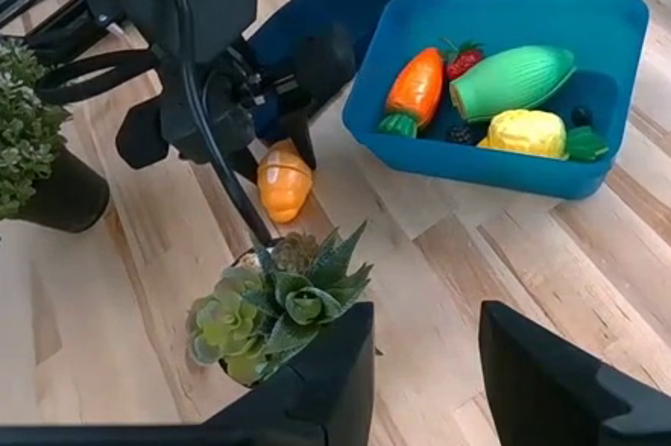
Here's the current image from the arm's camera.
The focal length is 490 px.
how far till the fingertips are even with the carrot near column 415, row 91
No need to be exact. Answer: 30 cm
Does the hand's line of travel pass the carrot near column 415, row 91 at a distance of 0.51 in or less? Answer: no
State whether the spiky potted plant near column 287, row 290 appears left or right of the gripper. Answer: left
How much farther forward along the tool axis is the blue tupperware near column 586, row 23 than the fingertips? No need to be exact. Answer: 28 cm
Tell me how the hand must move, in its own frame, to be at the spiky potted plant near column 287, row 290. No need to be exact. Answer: 7 cm left, 7 cm down, 16 cm forward
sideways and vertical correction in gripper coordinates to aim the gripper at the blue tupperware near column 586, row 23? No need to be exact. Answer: 13 cm right, 8 cm up
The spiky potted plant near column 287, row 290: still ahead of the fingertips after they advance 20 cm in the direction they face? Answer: no
